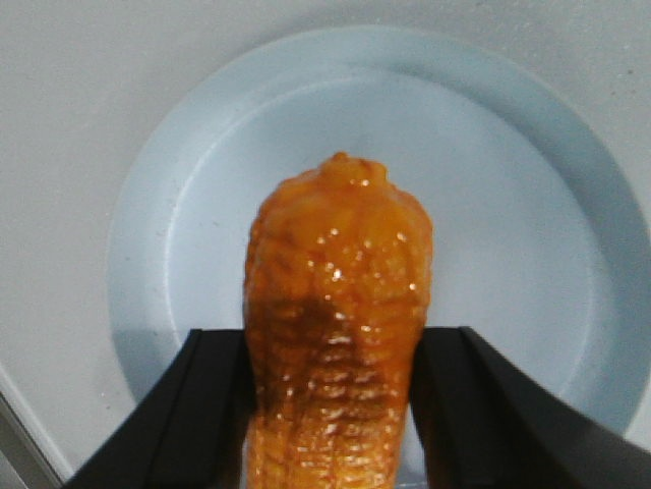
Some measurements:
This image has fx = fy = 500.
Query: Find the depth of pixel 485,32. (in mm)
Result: 162
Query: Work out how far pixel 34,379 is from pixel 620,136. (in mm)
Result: 247
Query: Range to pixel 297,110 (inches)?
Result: 6.9
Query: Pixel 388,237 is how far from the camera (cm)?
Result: 9.7
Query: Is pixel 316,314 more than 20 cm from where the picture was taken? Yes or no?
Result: No.
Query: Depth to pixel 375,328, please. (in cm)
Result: 10.0
